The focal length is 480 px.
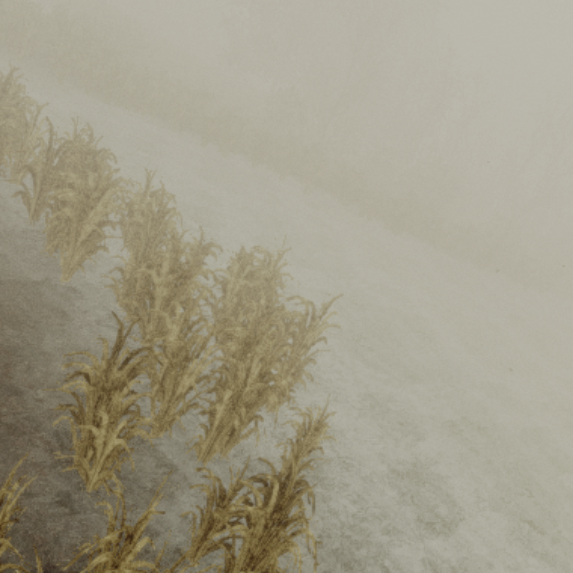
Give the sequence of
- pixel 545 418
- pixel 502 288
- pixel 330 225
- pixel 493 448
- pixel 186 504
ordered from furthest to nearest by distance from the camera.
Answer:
pixel 502 288 > pixel 330 225 > pixel 545 418 > pixel 493 448 > pixel 186 504

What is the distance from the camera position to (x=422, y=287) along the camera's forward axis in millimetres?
18554

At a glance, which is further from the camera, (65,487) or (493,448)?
(493,448)

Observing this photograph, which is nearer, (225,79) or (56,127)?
(56,127)

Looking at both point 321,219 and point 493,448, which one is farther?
point 321,219

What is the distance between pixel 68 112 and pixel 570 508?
19.0 m

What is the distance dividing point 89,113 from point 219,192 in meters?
5.57

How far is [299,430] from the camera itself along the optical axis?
653 centimetres

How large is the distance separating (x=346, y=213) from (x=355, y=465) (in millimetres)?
16892

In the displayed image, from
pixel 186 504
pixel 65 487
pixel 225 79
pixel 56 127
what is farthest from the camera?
pixel 225 79

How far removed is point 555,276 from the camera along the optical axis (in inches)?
1046

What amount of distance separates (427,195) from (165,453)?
30347mm

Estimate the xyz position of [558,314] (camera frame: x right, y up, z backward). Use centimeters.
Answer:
(1535, -155, -2511)

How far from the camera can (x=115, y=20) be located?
108 ft

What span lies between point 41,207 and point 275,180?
1355 cm

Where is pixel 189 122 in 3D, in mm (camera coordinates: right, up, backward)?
(-4290, 7547, -23648)

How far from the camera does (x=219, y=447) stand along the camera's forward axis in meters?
6.23

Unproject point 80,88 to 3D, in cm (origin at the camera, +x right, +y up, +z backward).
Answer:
(-805, 795, -2132)

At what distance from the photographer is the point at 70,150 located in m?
9.94

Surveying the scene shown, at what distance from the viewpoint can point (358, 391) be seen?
9.86 meters
